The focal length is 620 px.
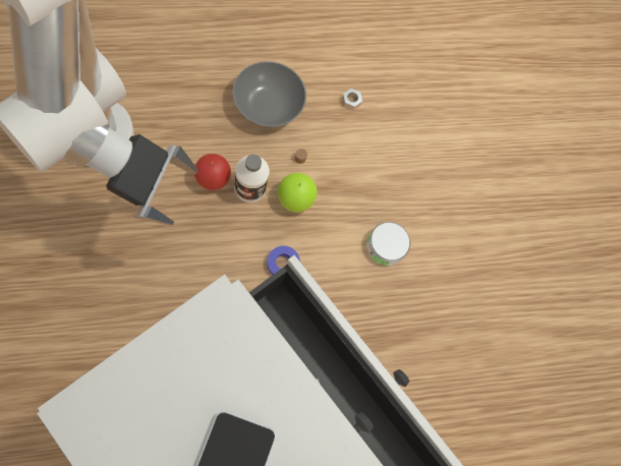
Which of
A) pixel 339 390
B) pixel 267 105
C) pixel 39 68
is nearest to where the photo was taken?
pixel 39 68

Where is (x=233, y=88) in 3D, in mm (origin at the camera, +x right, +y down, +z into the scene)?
(-159, -299, 1290)

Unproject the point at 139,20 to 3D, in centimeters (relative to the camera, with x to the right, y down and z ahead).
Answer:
(-37.2, -46.3, 136.5)

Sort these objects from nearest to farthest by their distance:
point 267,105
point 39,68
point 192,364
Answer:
point 192,364
point 39,68
point 267,105

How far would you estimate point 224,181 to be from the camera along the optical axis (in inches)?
48.27

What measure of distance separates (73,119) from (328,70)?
66.6cm

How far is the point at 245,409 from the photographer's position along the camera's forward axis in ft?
2.362

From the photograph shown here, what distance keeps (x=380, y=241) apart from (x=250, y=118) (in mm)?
372

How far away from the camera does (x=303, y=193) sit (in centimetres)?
121.5

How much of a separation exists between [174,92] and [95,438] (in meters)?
0.824

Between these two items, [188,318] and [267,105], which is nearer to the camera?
[188,318]

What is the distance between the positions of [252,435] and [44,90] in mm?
527

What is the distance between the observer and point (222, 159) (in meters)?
1.225

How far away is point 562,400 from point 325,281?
1.711 feet

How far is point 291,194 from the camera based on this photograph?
3.981ft

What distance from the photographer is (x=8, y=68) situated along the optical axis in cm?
128.7

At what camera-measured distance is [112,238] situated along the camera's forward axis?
1206 mm

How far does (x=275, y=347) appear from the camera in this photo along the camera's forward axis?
29.41 inches

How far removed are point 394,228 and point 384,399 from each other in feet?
1.439

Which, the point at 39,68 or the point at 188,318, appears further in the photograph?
the point at 39,68

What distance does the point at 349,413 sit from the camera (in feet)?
3.091

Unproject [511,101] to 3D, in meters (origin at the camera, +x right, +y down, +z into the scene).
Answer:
(0.461, -0.302, 1.433)
